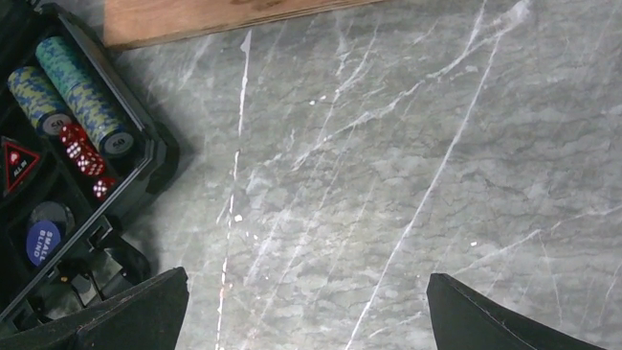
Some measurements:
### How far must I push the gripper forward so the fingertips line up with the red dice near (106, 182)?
approx. 8.2 in

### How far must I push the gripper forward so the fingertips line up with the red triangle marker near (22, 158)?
approx. 10.4 in

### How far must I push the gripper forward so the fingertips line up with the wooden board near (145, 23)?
approx. 13.4 in

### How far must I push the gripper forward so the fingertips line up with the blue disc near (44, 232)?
approx. 7.4 in

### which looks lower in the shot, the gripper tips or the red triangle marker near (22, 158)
the gripper tips

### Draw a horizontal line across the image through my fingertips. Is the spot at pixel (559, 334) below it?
yes

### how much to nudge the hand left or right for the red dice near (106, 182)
left by 8.0 in

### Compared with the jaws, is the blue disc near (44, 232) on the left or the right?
left

